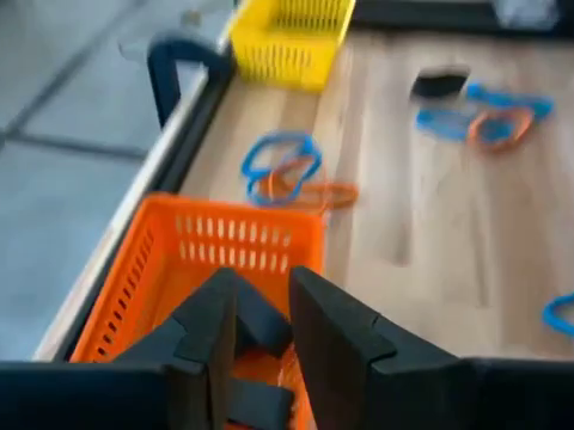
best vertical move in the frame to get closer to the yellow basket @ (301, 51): up
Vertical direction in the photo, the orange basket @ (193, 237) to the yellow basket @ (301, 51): up.
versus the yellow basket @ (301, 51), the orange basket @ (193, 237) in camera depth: closer
